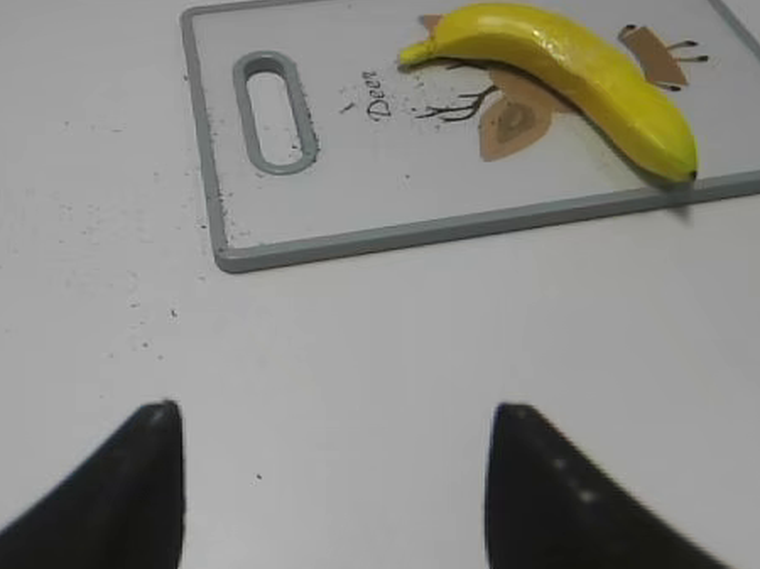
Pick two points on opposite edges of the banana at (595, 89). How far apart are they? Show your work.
Real size ≈ 16.1 cm
Endpoints: (439, 22), (691, 131)
Size in the image = √((691 - 439)² + (131 - 22)²) = 275 px
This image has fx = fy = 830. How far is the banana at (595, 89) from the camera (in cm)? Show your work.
Depth = focal length × real size / size in the image = 830 × 16.1 / 275 = 48.6 cm
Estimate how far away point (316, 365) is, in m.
0.389
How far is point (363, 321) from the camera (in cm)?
40.4
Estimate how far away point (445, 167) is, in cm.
46.2
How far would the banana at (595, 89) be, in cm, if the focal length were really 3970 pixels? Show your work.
Depth = focal length × real size / size in the image = 3970 × 16.1 / 275 = 232.4 cm
